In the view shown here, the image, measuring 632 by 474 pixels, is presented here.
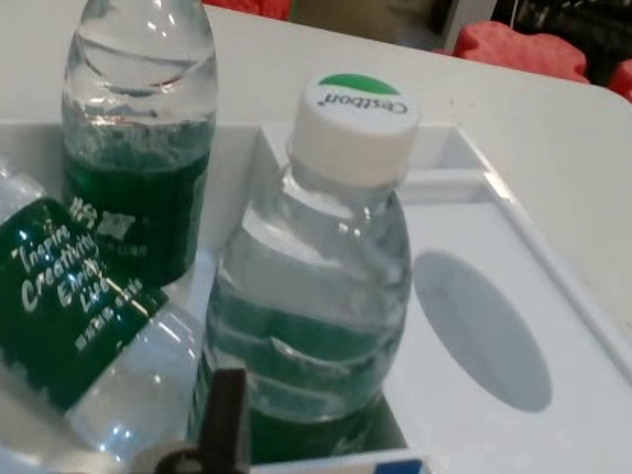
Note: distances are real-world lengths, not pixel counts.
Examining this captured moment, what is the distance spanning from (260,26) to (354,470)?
0.465 metres

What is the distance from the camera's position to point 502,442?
0.311m

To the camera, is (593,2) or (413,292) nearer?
(413,292)

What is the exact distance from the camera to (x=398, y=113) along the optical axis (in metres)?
0.233

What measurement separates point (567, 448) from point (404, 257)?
0.102 meters

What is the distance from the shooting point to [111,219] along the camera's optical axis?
36.1 cm

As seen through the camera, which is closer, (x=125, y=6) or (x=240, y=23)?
(x=125, y=6)

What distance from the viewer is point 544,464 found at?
307 mm

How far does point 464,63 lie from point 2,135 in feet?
1.343

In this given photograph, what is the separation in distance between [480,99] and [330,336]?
441 millimetres

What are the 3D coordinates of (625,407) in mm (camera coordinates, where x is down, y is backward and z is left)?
(61, -334, -110)

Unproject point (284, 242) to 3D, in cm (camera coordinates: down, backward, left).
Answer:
(0.1, -25.1, 0.9)

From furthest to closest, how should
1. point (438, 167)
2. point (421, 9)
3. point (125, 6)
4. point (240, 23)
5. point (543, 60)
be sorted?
point (421, 9) → point (543, 60) → point (240, 23) → point (438, 167) → point (125, 6)

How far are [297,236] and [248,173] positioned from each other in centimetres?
19.6

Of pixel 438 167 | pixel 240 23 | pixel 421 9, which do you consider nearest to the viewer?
pixel 438 167

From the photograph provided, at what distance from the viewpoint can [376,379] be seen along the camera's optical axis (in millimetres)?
274

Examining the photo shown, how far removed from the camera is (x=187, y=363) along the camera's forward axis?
1.115 ft

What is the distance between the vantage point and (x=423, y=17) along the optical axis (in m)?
1.986

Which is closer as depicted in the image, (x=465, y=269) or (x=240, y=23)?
(x=465, y=269)

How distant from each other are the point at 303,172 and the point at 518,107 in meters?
0.454

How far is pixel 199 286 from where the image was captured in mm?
449

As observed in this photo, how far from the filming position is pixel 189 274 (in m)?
0.406

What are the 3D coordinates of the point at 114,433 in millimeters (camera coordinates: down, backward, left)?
(72, -333, 73)
